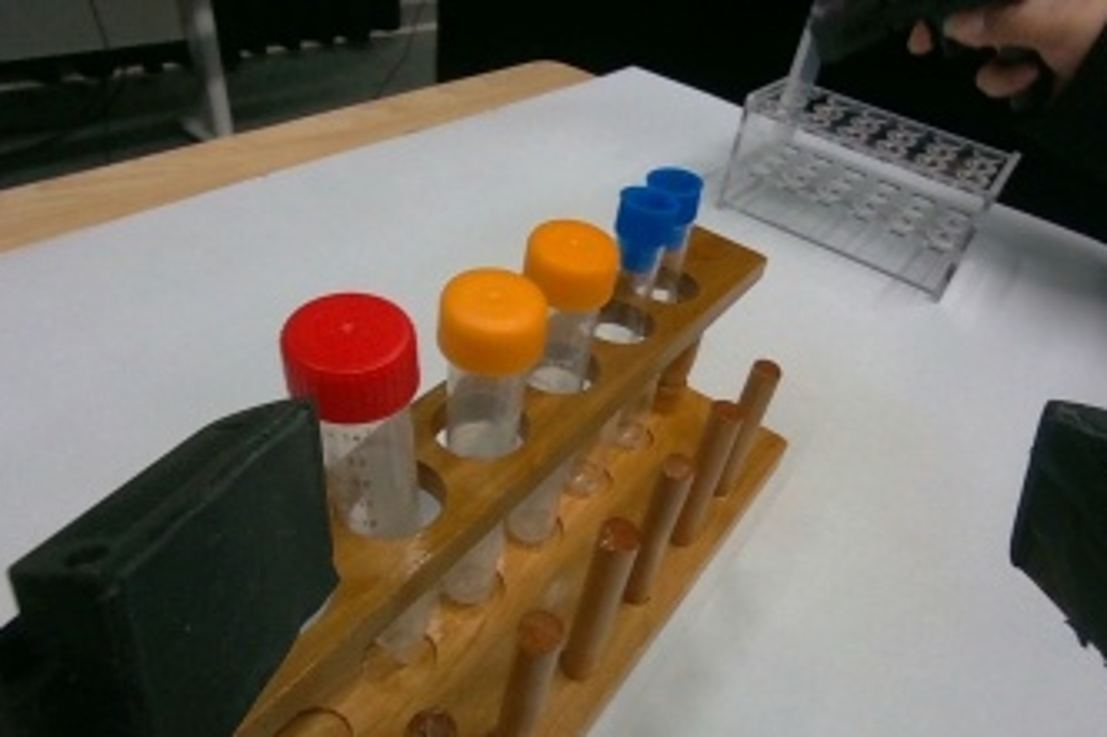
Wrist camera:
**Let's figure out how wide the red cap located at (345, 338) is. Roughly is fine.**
2 cm

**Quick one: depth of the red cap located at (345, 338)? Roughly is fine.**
12 cm

